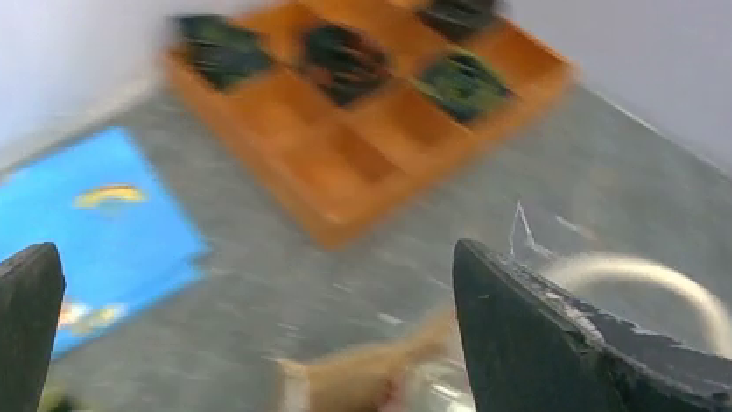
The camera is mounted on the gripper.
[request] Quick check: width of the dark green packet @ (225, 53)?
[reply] 6.6 cm.
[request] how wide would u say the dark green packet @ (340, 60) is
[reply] 8.5 cm.
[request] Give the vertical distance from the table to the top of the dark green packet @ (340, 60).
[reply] 7.3 cm.
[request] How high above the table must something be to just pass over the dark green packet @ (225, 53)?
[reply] 8.1 cm.
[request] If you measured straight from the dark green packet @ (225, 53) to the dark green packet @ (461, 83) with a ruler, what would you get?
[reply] 23.3 cm.
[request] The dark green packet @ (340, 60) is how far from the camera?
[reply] 67.7 cm.
